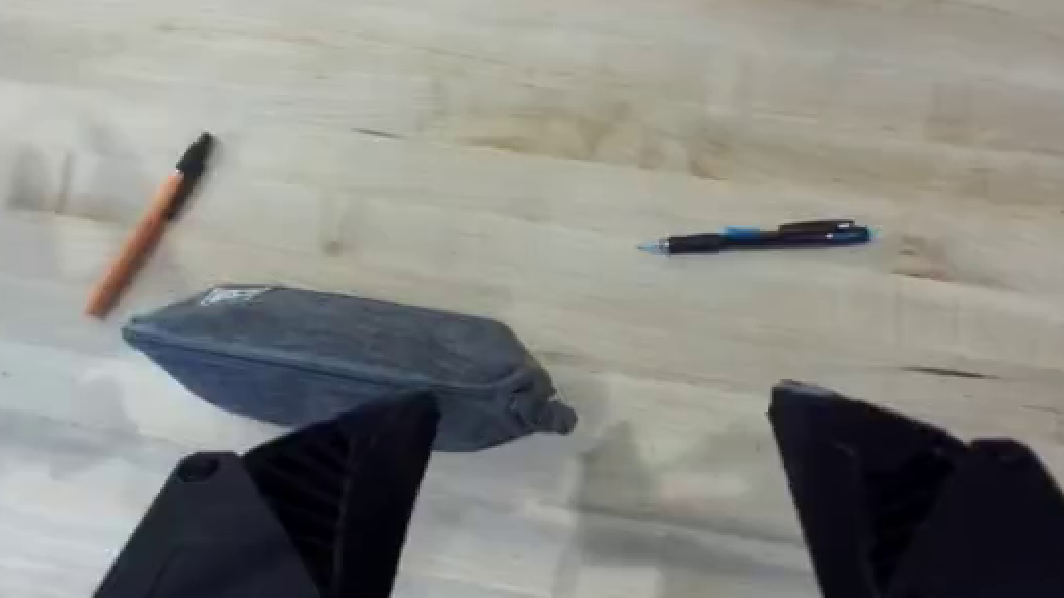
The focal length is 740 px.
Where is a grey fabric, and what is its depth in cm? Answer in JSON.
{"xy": [286, 353], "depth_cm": 39.3}
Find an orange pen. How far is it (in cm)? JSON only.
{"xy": [177, 187], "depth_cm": 50.2}
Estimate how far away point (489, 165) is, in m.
0.498
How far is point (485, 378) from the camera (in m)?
0.409
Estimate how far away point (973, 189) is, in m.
0.475
